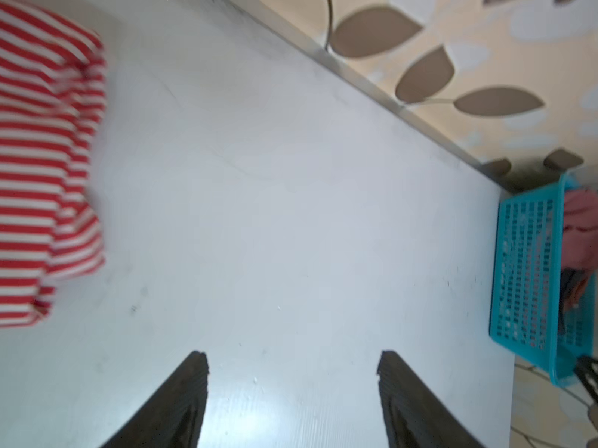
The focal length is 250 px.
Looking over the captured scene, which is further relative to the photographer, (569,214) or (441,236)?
(569,214)

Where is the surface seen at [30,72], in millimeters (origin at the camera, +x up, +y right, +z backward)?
(86, -164, -149)

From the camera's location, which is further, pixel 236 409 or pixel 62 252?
pixel 236 409

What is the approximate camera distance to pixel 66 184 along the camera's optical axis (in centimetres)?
15.8

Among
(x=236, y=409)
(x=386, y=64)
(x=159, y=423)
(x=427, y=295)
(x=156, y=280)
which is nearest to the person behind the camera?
(x=159, y=423)

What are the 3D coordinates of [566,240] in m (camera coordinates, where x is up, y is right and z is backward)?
(-0.030, 0.513, -0.491)

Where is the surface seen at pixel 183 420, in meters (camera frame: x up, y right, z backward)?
(-0.056, -0.035, -0.075)

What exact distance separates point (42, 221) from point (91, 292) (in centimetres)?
6.0

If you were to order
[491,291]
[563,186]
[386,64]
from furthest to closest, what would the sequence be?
[491,291] → [563,186] → [386,64]

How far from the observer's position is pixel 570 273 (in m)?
0.55

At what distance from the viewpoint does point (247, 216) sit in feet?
0.81

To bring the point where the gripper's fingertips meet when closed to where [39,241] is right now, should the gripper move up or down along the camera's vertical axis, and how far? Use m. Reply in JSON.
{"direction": "up", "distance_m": 0.041}

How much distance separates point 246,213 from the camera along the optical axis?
0.25m

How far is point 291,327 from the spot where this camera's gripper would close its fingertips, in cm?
18.8

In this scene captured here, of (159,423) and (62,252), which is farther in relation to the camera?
(62,252)

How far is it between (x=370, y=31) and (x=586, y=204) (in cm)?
53.4

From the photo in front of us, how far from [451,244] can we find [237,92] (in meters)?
0.42

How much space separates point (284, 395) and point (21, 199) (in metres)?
0.27

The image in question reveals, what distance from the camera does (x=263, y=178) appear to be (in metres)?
0.26

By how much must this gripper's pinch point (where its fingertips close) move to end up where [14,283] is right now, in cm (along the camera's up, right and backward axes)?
(1.8, -16.3, -4.8)

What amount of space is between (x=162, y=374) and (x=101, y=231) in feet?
0.39

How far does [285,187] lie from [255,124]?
68 millimetres

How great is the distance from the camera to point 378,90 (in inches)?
14.49

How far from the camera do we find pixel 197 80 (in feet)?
0.74

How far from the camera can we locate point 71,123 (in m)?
0.16

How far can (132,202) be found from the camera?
0.20 m

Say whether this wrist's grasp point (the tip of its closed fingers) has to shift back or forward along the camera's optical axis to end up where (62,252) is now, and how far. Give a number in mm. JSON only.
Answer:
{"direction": "forward", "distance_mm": 64}
